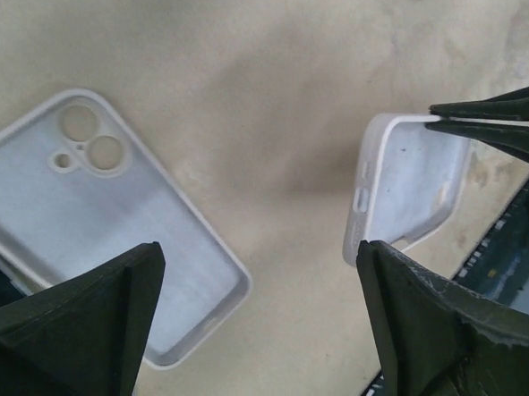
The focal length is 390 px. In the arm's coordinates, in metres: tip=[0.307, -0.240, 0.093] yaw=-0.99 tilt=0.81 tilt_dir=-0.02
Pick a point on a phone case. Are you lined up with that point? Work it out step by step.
Phone case: at (63, 199)
Where the gripper would land if it went straight down: (198, 207)
Gap right in the image ≈ -0.064 m
Gap up in the image ≈ 0.011 m
Image right, in the arm's axes = (cos(yaw), sin(yaw)) = (cos(-0.99), sin(-0.99)) = (0.549, -0.836)
Image up, in the arm's axes = (-sin(yaw), cos(yaw)) = (0.836, 0.549)
Move = gap right · image right + gap up · image up = -0.064 · (0.549, -0.836) + 0.011 · (0.836, 0.549) = (-0.026, 0.060) m
Target = tip + move = (0.307, -0.240) + (-0.026, 0.060) = (0.281, -0.180) m
Length of the move = √((-0.026)² + 0.060²) = 0.065 m
Lined up (within 0.02 m)? 0.065 ≥ 0.02, so no
